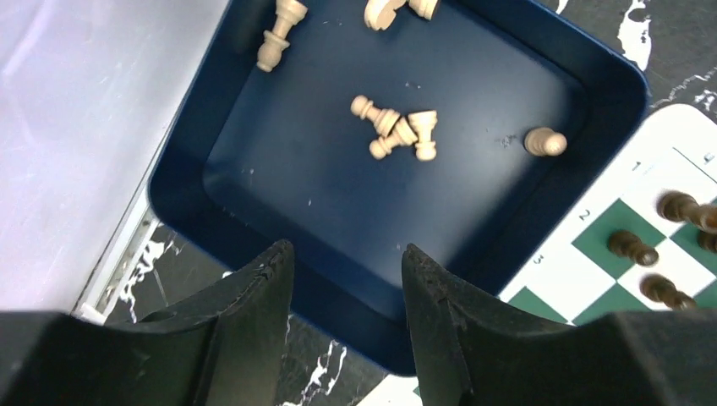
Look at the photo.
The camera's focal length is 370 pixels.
Quick one: fingertip distance to the dark blue tray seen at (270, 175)? (in cm) Reply in plain English. 11.0 cm in a straight line.
